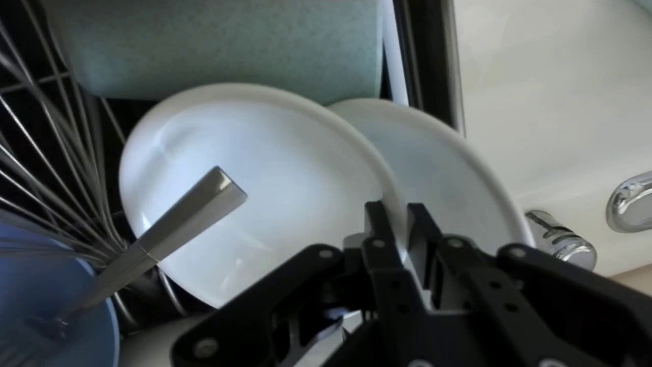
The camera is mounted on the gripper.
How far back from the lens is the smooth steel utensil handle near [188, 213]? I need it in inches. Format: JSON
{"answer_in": 6.3}
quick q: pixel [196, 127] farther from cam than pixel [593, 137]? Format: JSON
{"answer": false}
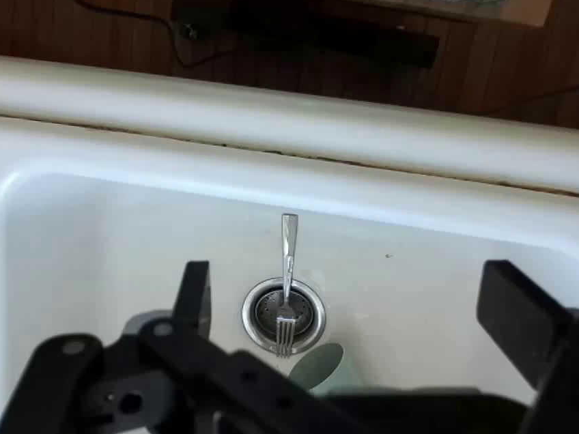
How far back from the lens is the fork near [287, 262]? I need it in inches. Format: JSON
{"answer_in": 25.5}
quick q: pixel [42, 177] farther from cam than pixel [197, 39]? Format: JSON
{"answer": false}
